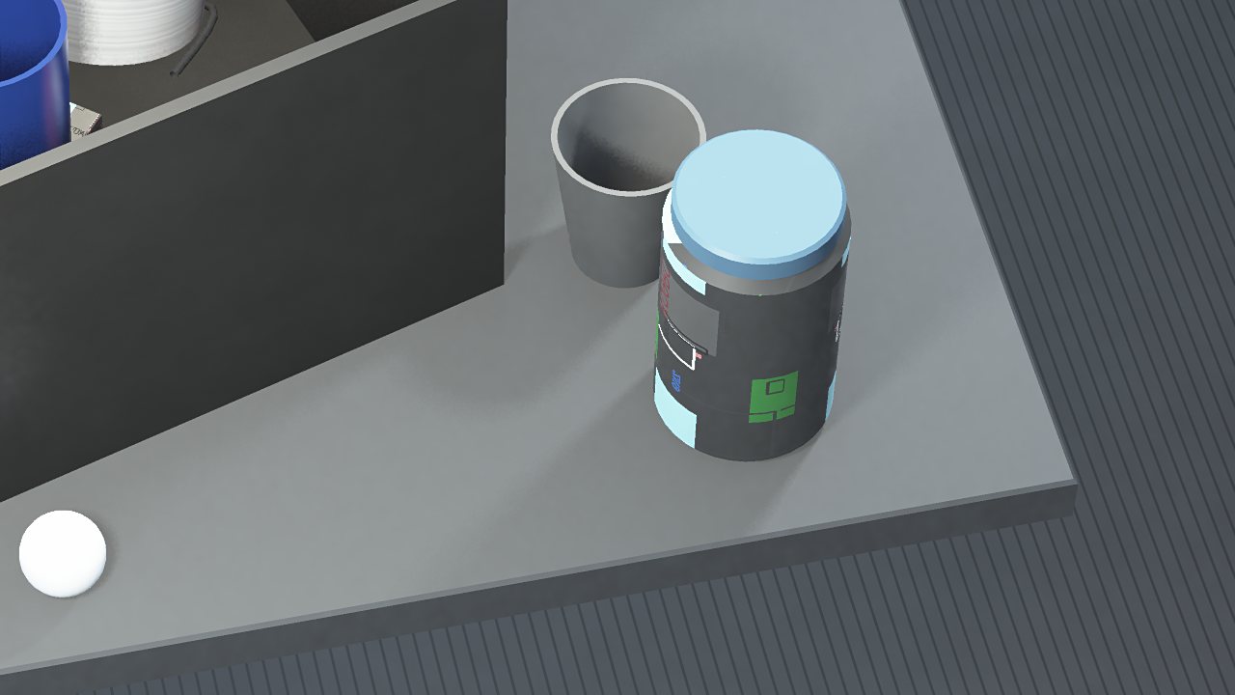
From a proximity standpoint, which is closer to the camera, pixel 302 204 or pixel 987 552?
pixel 302 204

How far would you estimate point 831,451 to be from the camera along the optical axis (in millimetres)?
2147

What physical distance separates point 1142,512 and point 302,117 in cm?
126.3

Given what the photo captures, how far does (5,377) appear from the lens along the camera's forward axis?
2048 millimetres

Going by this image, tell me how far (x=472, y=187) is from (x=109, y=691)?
1.000 metres

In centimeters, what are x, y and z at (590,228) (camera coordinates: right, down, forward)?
(-1.3, -5.7, 216.6)

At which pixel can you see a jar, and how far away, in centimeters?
(751,295), 203.6 centimeters

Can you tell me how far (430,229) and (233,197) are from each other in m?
0.130

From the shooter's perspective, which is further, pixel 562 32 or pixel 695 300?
pixel 562 32

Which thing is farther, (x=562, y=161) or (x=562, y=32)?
(x=562, y=32)

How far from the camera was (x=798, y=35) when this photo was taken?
7.576 ft

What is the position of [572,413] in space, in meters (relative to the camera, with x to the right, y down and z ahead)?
(-0.021, 0.032, 2.157)

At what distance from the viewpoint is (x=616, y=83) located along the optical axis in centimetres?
217.5

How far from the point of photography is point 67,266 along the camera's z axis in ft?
6.605

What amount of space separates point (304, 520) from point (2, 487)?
0.142 metres

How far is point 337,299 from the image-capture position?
2140mm

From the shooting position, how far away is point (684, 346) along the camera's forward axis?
6.844 ft

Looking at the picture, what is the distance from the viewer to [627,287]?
7.230 ft
